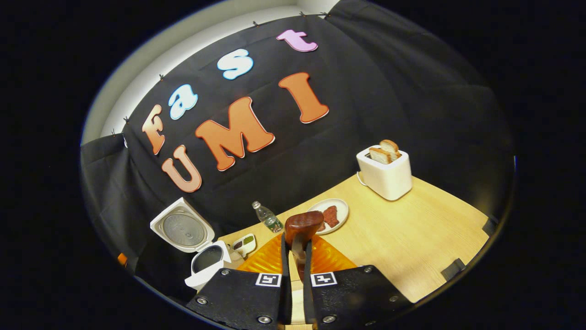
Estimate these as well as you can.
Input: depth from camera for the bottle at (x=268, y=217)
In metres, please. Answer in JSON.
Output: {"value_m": 0.54}
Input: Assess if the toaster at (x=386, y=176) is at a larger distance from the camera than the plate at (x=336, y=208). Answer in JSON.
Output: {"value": false}
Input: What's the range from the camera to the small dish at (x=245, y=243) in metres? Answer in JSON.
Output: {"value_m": 0.63}
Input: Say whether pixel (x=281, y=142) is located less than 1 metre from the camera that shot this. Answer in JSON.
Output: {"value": true}
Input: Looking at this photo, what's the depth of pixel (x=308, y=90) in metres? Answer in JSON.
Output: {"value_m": 0.64}
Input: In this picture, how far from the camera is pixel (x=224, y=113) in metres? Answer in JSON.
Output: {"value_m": 0.64}
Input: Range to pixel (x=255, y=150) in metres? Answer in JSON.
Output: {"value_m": 0.71}
